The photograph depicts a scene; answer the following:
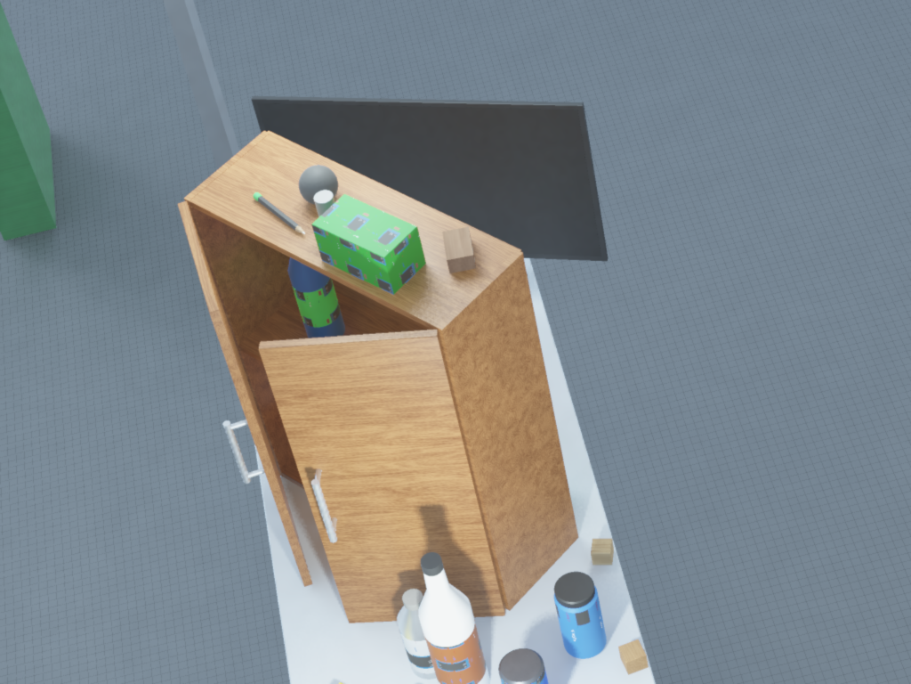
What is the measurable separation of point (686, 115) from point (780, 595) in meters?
1.461

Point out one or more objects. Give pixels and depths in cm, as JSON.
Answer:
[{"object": "block", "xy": [459, 249], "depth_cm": 299.1}, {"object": "bottle", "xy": [316, 301], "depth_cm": 331.2}]

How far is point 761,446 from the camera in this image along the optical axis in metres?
4.545

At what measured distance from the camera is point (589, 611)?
3201 mm

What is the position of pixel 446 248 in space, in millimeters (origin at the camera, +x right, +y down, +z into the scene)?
(-13, -128, 2998)

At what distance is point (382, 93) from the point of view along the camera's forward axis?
555.2 cm

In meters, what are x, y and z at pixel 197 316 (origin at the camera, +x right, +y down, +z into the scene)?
(-0.597, -0.059, 5.094)

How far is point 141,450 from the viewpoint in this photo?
482.8 cm

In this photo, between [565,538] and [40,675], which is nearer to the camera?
[565,538]

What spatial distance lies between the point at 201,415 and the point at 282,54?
4.118 ft

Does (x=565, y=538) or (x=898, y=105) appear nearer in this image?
(x=565, y=538)

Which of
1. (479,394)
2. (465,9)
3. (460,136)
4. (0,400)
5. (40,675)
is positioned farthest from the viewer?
(465,9)

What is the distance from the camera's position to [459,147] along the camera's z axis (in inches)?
140.69

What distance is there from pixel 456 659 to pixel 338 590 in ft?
0.836

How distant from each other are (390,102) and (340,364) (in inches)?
27.64

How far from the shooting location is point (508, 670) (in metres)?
3.141

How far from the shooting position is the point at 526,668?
3138mm

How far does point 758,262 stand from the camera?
16.133 ft
